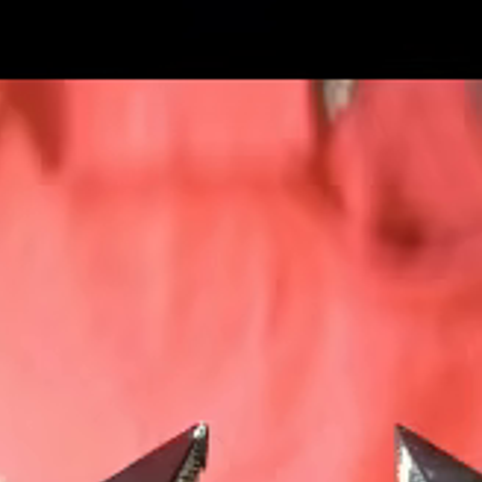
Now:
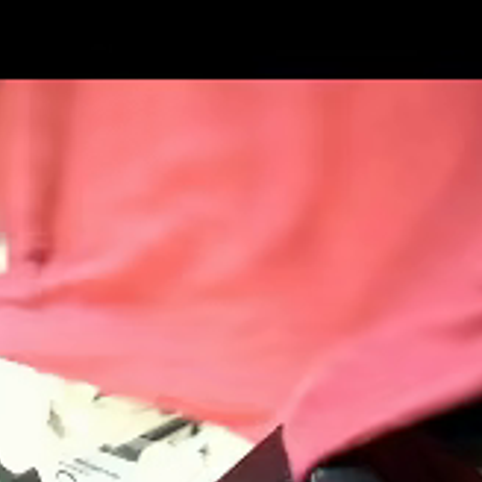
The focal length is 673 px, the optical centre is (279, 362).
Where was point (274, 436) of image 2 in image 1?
on the gripper
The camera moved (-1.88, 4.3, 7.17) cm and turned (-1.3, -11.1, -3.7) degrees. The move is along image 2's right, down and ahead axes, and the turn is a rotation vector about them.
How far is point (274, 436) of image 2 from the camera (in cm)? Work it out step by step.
Match in image 1: it moves with the camera, so can't triangulate
Depth by eye ~ 15.9 cm
